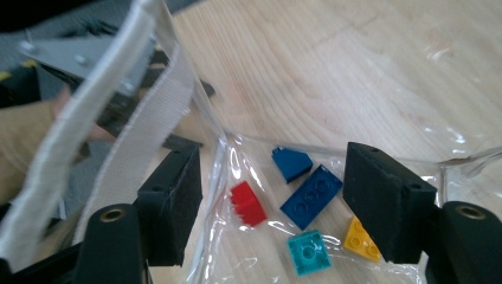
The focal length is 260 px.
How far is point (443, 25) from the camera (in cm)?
31.2
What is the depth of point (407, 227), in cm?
7.0
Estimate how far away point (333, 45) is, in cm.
32.3
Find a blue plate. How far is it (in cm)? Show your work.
Position in the image: (311, 197)
Opposite edges: (291, 219), (332, 174)
Apparent size = sqrt((332 - 291)^2 + (219 - 174)^2) = 61 px
Physical size: about 6.1 cm
Depth = focal length * physical size / apparent size = 260 * 6.1 / 61 = 26.0 cm
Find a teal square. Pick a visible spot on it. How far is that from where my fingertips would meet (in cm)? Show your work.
Where the fingertips would meet: pixel (270, 157), depth: about 11.2 cm
Teal square: pixel (308, 251), depth: about 23.5 cm
Ahead = object depth - fingertip depth = 23.5 - 11.2 = 12.3 cm
Right of the fingertips: about 4.4 cm
Down from the fingertips: about 9.4 cm
Straight-line distance = sqrt(ahead^2 + right^2 + down^2) = sqrt(12.3^2 + 4.4^2 + 9.4^2) = 16.1 cm
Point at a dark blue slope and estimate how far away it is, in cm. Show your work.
Position in the image: (290, 162)
Opposite edges: (285, 148), (301, 175)
Apparent size = sqrt((301 - 285)^2 + (175 - 148)^2) = 31 px
Physical size: about 3.1 cm
Depth = focal length * physical size / apparent size = 260 * 3.1 / 31 = 26.0 cm
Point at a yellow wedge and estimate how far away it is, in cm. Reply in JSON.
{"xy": [361, 240], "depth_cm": 23.1}
